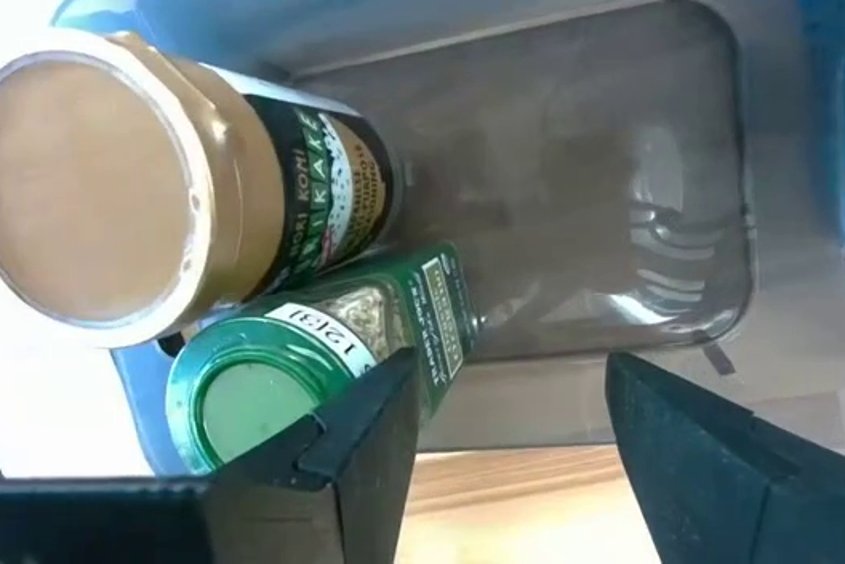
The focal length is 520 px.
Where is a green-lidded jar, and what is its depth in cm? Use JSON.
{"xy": [276, 358], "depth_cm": 10.2}
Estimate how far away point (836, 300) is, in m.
0.182
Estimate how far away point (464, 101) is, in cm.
19.3
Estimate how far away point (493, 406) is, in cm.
21.6
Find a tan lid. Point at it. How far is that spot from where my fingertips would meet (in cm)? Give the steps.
Where the fingertips would meet: pixel (515, 372), depth ≈ 11.0 cm
Tan lid: pixel (130, 233), depth ≈ 9.6 cm
Forward = object depth − fingertip depth = 9.6 − 11.0 = -1.4 cm
Right of the fingertips ≈ -7.3 cm
Down from the fingertips ≈ -2.8 cm
Distance = √(forward² + right² + down²) = √((-1.4)² + (-7.3)² + (-2.8)²) = 7.9 cm
